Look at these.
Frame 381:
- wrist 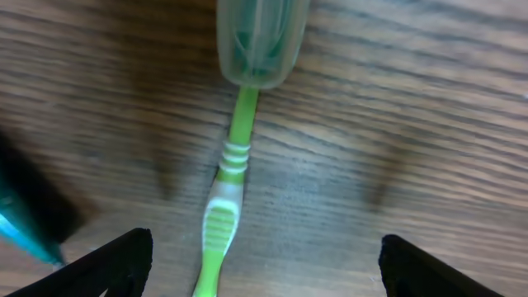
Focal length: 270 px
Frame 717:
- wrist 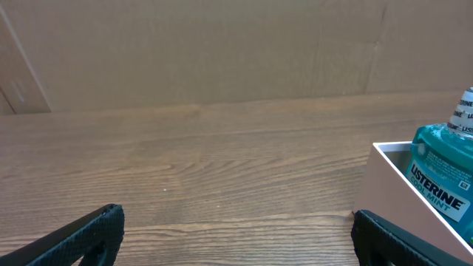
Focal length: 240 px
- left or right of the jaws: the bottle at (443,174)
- right
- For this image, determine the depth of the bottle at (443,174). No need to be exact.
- 19 centimetres
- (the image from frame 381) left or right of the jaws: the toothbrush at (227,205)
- left
